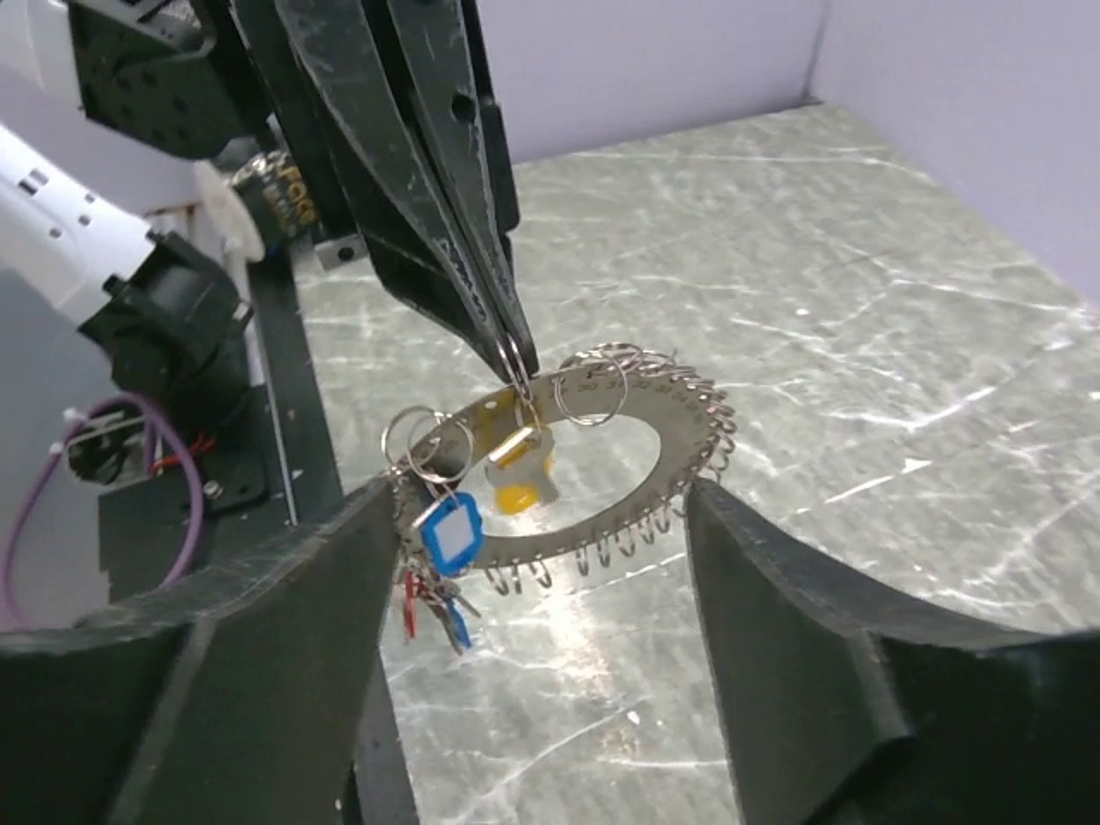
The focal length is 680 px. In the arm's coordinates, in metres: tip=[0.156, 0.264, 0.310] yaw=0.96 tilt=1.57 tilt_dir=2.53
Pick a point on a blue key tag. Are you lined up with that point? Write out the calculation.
Blue key tag: at (452, 531)
Going straight down, the gripper lands at: (552, 785)
Error right in the image ≈ -0.029 m
Error up in the image ≈ 0.026 m
Image right, in the arm's axes = (cos(yaw), sin(yaw)) = (cos(0.96), sin(0.96)) = (0.574, 0.819)
Image up, in the arm's axes = (-sin(yaw), cos(yaw)) = (-0.819, 0.574)
Move = error right × image right + error up × image up = -0.029 × (0.574, 0.819) + 0.026 × (-0.819, 0.574) = (-0.038, -0.009) m
New position = tip + move = (0.156, 0.264) + (-0.038, -0.009) = (0.118, 0.255) m
Distance to move = √((-0.038)² + (-0.009)²) = 0.039 m
Lined up (within 0.02 m)? 0.039 ≥ 0.02, so no
